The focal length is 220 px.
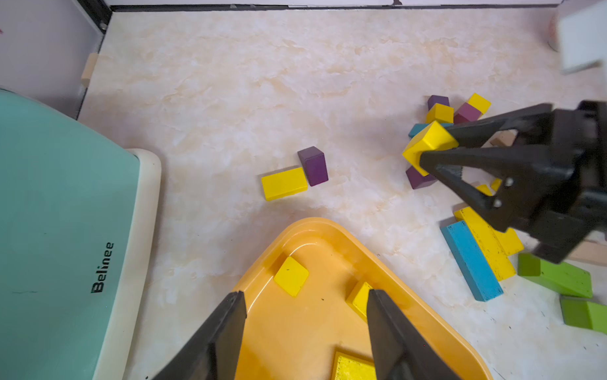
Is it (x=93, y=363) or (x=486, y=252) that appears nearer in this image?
(x=93, y=363)

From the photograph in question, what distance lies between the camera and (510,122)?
176 millimetres

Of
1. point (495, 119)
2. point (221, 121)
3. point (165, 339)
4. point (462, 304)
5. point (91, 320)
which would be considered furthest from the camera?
point (221, 121)

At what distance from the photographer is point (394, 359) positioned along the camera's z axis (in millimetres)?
75

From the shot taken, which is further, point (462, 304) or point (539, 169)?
point (462, 304)

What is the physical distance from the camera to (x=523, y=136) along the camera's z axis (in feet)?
0.581

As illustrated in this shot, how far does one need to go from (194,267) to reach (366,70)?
1.347 feet

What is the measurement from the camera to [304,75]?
1.278 ft

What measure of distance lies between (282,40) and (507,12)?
1.729 feet

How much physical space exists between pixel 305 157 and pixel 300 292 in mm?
162

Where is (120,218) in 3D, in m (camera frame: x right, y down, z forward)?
(-0.195, 0.028, 0.238)

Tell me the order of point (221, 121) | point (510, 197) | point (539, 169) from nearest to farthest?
point (539, 169) < point (510, 197) < point (221, 121)

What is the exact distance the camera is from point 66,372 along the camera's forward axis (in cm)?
18.8

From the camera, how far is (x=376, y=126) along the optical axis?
36.3 cm

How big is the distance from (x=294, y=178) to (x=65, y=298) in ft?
0.789

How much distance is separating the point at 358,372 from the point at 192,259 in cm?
22.2

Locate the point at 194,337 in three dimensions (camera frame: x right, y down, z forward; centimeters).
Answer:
(-3.3, 4.1, 6.9)

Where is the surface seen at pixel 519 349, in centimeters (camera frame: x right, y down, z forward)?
(25.7, 17.7, 27.0)

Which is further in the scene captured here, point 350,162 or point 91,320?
point 350,162

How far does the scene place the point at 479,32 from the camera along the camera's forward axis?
1.505 ft

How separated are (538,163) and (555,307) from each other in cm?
28.1

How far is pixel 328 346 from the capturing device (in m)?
0.257

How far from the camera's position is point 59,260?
0.183m
